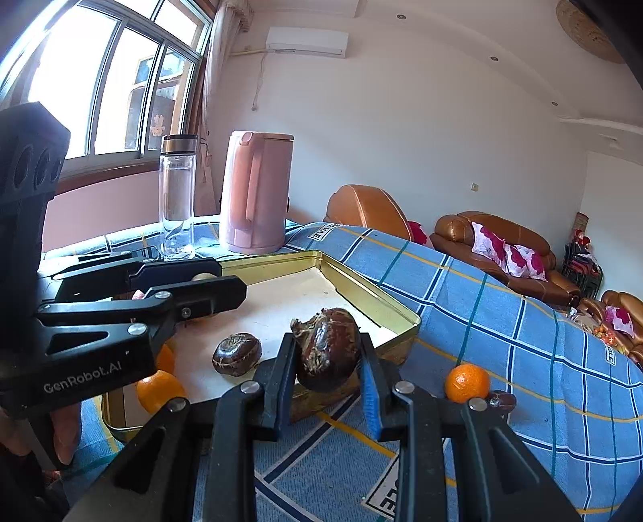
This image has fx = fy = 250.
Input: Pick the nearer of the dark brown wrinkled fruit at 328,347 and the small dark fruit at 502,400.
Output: That's the dark brown wrinkled fruit.
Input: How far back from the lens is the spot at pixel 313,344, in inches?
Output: I'd say 3.9 inches.
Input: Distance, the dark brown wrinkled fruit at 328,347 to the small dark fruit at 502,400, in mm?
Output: Around 201 millimetres, point to point.
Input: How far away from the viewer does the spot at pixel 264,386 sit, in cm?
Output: The camera is 8.0 centimetres from the spot at pixel 264,386.
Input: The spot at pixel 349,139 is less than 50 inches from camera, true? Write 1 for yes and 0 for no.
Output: 0
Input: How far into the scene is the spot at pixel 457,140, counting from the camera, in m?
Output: That's 2.128 metres.
